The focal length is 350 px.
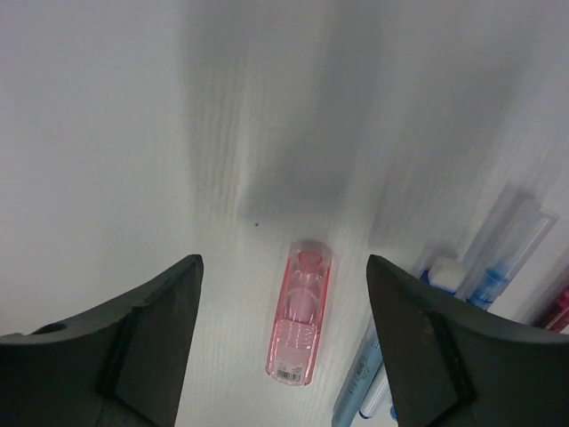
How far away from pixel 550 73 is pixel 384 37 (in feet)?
0.186

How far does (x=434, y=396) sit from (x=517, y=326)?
0.025 meters

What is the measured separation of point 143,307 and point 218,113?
0.089 m

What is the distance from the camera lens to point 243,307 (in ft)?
0.636

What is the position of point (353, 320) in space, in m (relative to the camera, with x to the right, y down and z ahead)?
(0.034, 0.054, 0.181)

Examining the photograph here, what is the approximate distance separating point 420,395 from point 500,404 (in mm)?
32

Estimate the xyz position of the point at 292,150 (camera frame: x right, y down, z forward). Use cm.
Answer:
(0.2, -2.8, 14.8)

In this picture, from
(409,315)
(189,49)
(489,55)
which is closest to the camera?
(409,315)

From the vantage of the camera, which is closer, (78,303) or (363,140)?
(363,140)

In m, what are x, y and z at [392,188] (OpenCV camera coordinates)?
(0.044, -0.012, 0.145)

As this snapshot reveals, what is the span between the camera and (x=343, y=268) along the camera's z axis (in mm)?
168

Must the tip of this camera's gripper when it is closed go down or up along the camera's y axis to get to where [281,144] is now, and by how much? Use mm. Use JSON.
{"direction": "up", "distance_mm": 50}

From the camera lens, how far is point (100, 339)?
0.068 metres

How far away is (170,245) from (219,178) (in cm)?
5.1

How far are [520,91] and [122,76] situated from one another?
15.6 centimetres

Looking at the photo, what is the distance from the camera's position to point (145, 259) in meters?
0.193

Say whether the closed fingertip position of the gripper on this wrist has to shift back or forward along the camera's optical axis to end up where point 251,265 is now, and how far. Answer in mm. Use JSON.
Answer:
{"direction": "forward", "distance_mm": 30}

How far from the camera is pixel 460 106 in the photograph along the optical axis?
126 mm

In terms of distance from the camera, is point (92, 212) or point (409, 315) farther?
point (92, 212)

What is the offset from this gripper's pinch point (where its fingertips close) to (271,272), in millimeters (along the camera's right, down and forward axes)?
(-7, 9, 30)

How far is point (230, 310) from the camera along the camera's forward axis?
0.197 metres

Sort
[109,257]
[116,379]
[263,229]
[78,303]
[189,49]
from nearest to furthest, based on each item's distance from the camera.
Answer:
[116,379], [189,49], [263,229], [109,257], [78,303]

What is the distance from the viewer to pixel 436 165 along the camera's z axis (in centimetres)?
13.7

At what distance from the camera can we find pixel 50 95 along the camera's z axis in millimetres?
161

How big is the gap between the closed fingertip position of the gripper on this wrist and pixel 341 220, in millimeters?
33

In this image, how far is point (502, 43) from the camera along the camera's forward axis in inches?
4.53

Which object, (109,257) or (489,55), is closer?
(489,55)
